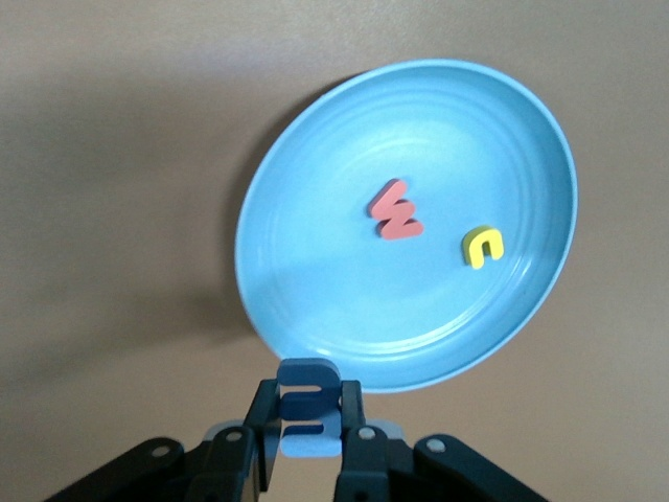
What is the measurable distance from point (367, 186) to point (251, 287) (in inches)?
3.29

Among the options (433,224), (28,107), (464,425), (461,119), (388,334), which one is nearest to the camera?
(28,107)

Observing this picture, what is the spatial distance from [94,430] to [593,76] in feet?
1.223

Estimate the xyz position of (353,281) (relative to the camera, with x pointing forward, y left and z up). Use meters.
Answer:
(0.248, -0.010, -0.018)

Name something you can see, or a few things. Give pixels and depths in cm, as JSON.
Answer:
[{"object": "blue letter", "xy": [305, 411], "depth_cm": 15.1}, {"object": "blue plate", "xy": [315, 315], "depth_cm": 24.9}]

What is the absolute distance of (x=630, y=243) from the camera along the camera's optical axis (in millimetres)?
288

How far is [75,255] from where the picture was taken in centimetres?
21.0

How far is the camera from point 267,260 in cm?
22.1

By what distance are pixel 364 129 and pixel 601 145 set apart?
15.6cm

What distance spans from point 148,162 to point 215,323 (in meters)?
0.101

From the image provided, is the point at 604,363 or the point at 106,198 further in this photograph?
the point at 604,363

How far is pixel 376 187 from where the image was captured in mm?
226

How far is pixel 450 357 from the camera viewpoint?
274 mm

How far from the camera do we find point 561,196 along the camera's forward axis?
0.235 metres

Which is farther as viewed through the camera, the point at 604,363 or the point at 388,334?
the point at 604,363

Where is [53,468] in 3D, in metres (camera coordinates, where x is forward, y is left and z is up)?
(0.264, 0.186, -0.141)

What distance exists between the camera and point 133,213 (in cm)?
20.8

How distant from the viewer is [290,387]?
0.180 metres
